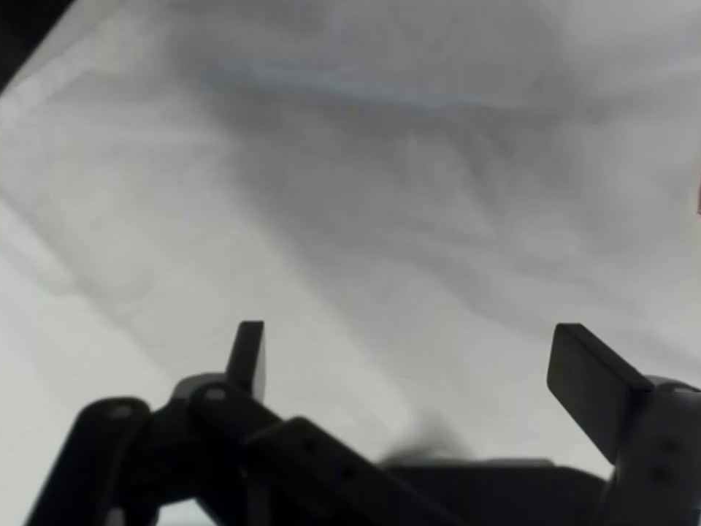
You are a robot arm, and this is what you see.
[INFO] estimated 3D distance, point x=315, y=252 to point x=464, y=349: 8.6 cm
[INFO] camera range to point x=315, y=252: 24.6 cm
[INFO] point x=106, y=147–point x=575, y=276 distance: 21.4 cm
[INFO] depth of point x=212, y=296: 25.6 cm
